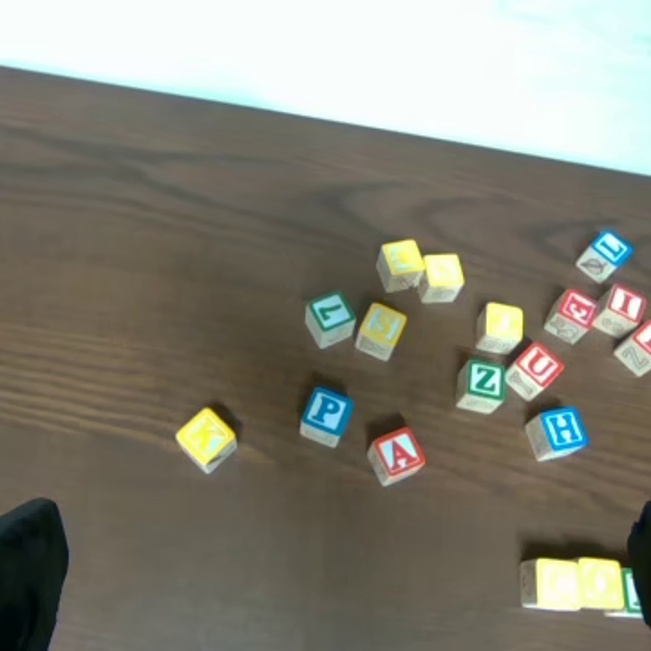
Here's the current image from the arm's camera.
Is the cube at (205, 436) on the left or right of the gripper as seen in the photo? left
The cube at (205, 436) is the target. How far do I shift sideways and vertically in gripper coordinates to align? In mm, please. left: 96 and down: 176
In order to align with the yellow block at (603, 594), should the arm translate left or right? right
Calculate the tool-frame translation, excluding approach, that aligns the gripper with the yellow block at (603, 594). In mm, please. right: 173 and down: 260
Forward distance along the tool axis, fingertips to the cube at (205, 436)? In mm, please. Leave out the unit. 261
